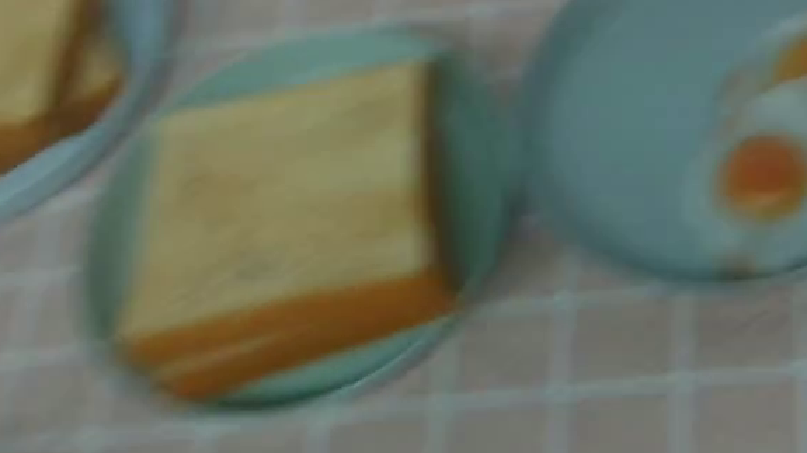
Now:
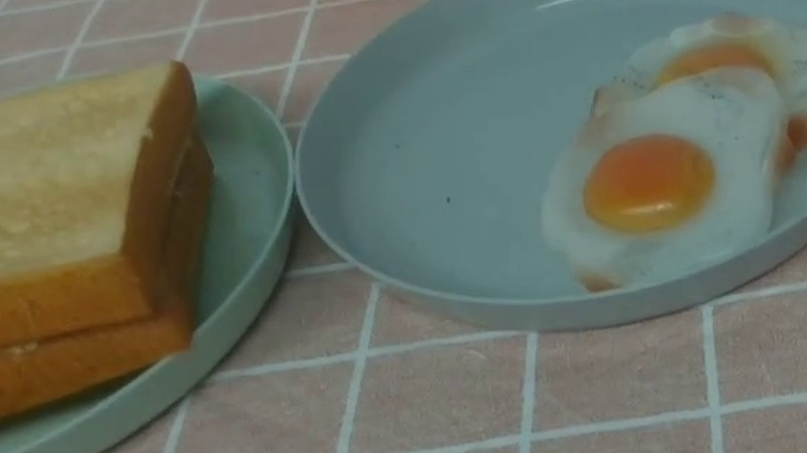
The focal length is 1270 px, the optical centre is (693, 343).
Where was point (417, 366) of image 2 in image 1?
[605, 312]
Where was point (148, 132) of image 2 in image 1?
[415, 139]
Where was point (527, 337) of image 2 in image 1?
[682, 294]
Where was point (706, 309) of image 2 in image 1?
[806, 281]
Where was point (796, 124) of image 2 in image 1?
out of view
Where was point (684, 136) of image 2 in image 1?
[794, 136]
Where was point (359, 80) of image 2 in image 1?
[541, 52]
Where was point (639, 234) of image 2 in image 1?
[757, 220]
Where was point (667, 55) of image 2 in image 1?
[777, 40]
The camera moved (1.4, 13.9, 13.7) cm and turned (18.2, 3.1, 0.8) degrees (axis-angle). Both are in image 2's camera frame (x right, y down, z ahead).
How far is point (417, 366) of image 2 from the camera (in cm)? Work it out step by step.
Match in image 1: (605, 312)
Lens distortion: small
With the camera's turn undone = (605, 312) rotated by (-18.2, -3.1, -0.8) degrees = (532, 729)
Disparity in y = 729 - 366 = 363 px
Pixels from centre = 729 - 343 = 386 px
Depth = (focal length × move down - pixels from centre × move ahead) / disparity = (1270 × 13.9 - 386 × 13.7) / 363 = (17653 - 5288.2) / 363 = 12364.8 / 363 = 34.1 cm
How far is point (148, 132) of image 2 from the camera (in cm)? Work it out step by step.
Match in image 1: (415, 139)
Lens distortion: small
With the camera's turn undone = (415, 139) rotated by (-18.2, -3.1, -0.8) degrees = (341, 550)
Disparity in y = 550 - 132 = 418 px
Pixels from centre = 550 - 343 = 207 px
Depth = (focal length × move down - pixels from centre × move ahead) / disparity = (1270 × 13.9 - 207 × 13.7) / 418 = (17653 - 2835.9) / 418 = 14817.1 / 418 = 35.4 cm
